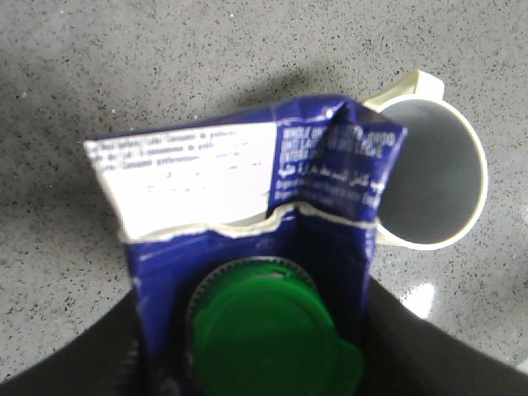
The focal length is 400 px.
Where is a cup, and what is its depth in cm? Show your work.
Location: (433, 198)
Opposite edges: (419, 70), (436, 249)
Apparent span = √((436 - 419)² + (249 - 70)²) = 180 px
Real span ≈ 10.7 cm
Depth = focal length · real span / apparent span = 400 · 10.7 / 180 = 23.8 cm
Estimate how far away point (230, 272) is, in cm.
8.0
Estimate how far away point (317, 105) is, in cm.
8.2
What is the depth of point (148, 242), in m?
0.074
